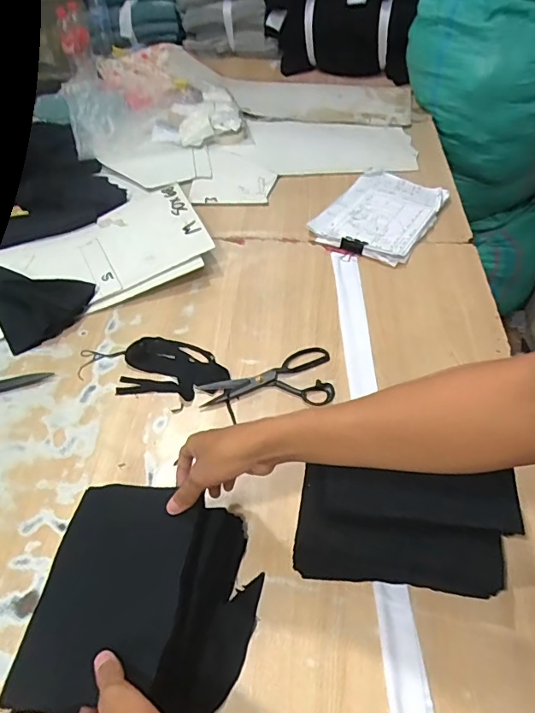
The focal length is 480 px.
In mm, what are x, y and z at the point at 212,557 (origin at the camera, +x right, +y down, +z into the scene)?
(-66, 241, 572)

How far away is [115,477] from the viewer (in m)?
0.67

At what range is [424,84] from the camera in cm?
134.7

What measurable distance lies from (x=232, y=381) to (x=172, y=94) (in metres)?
1.06

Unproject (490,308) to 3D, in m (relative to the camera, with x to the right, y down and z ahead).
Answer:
(0.404, -0.087, 0.863)

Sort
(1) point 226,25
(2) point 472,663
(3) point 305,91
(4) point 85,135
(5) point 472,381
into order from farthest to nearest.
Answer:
(1) point 226,25 > (3) point 305,91 > (4) point 85,135 > (2) point 472,663 > (5) point 472,381

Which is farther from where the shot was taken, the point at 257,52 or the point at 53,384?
the point at 257,52

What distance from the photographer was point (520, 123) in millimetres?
1234

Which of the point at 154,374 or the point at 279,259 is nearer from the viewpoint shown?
the point at 154,374

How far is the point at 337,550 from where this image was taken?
0.57m

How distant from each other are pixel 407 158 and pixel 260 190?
1.361 feet

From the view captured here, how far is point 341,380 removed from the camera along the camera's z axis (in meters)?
0.78

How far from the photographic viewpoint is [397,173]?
1.18 metres

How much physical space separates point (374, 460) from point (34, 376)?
60.1 centimetres

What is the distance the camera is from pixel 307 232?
3.357ft

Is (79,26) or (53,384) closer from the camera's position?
(53,384)

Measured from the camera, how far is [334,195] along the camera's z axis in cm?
114.7

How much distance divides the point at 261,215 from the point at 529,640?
88.3cm

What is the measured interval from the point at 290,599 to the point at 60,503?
0.33 meters

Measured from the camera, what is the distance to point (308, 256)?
995 millimetres

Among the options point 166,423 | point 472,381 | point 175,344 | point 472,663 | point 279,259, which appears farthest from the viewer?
point 279,259

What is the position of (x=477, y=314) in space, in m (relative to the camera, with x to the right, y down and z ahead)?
(0.378, -0.076, 0.859)

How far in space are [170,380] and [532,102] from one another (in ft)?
3.79
